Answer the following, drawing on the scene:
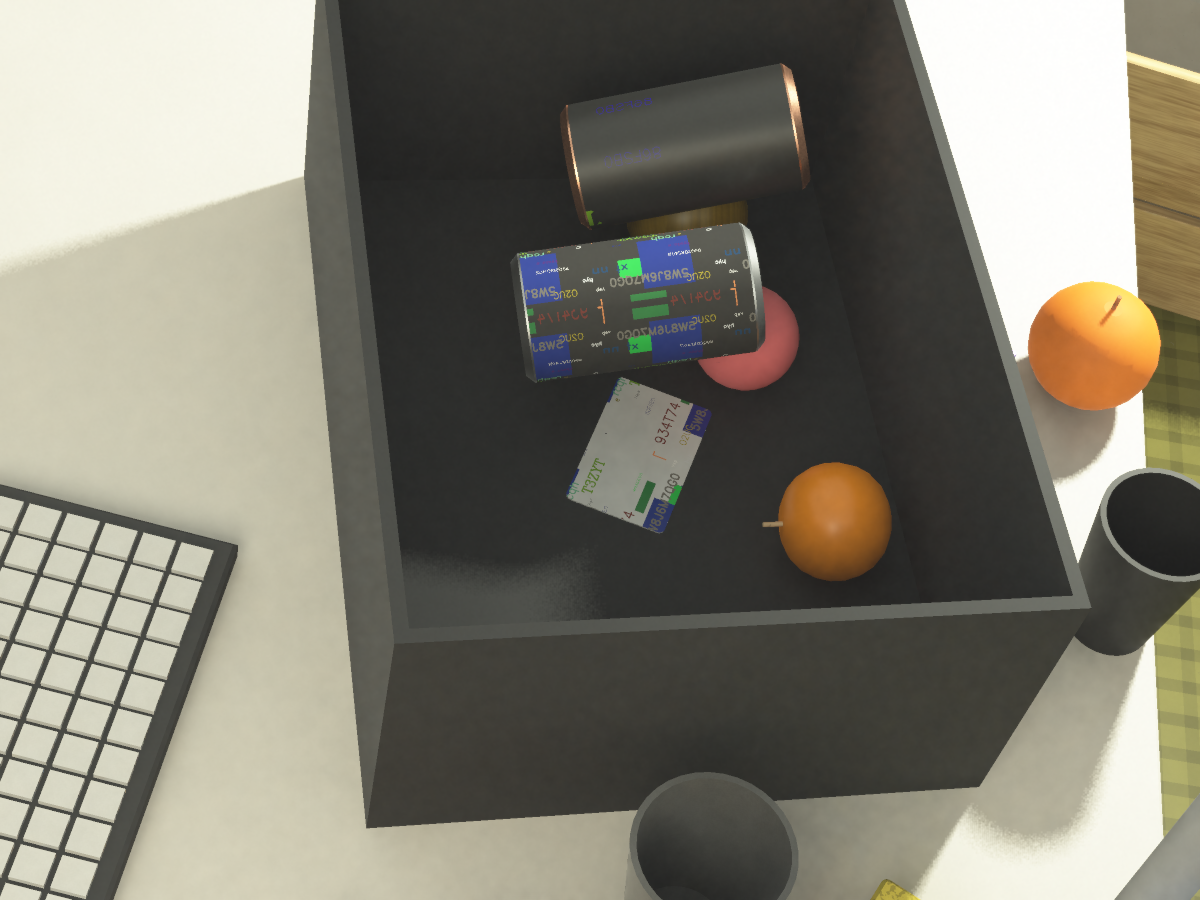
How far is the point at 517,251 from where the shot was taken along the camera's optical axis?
126.3cm

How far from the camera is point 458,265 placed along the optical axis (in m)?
1.25

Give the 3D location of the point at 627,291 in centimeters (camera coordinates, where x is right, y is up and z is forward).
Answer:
(1.4, 7.8, 112.5)

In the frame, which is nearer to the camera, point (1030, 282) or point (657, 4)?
point (657, 4)

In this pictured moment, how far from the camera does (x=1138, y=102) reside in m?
1.91

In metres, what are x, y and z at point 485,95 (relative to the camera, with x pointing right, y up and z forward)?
(-0.062, 0.192, 1.233)

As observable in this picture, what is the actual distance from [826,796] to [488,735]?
7.62 inches

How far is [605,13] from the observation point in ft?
3.92

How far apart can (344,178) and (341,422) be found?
124 millimetres

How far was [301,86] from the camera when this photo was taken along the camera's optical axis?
4.310 feet

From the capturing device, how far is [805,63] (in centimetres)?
124.9

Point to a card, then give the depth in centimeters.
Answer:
(639, 455), 119.4 centimeters

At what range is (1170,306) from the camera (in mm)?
2245

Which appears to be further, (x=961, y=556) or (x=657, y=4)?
(x=657, y=4)

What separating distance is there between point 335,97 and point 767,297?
25.9cm

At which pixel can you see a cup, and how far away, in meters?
(1153, 539), 1.163 meters

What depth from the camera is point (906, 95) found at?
1.17m
